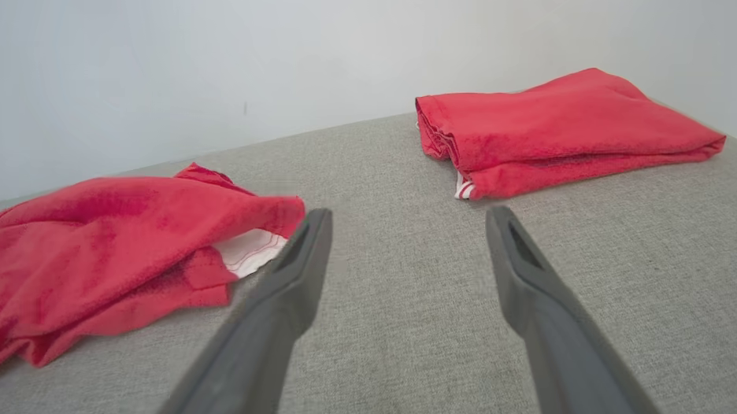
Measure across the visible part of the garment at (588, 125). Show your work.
True size: about 20.9 cm
Edges: (426, 153), (676, 111)
Size in the image = sqrt((676 - 426)^2 + (153 - 111)^2) = 254 px
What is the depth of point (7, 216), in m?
0.26
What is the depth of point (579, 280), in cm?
20.8
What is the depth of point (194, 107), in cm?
55.9
